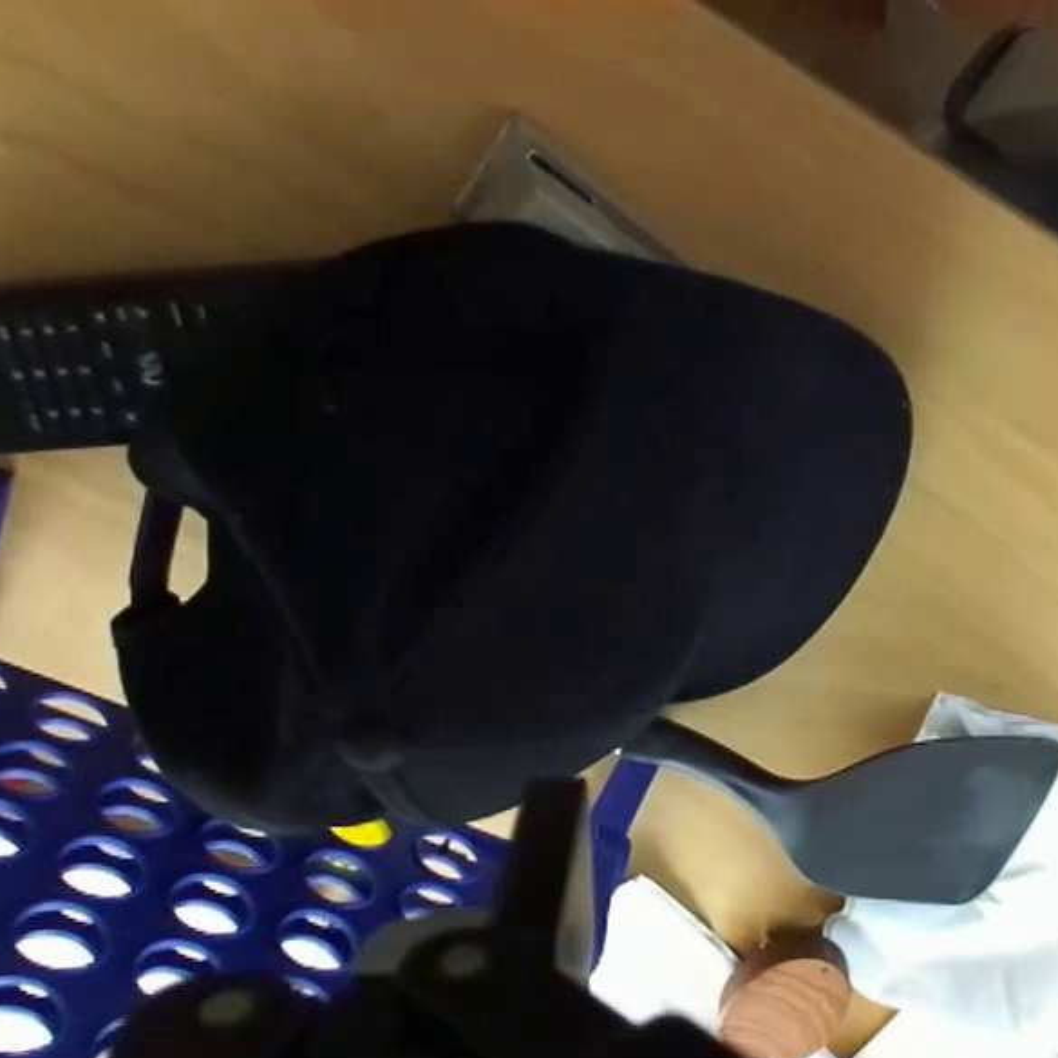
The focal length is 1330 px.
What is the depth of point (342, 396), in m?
0.34
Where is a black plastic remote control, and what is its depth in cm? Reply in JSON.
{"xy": [55, 387], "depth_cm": 45.1}
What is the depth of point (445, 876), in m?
0.48
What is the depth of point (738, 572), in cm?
47.0
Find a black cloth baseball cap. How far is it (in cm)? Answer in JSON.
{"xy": [478, 487], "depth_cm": 34.2}
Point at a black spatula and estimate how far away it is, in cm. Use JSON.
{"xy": [930, 821], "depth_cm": 54.3}
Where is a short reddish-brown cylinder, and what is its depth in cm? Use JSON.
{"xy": [785, 1006], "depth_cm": 58.2}
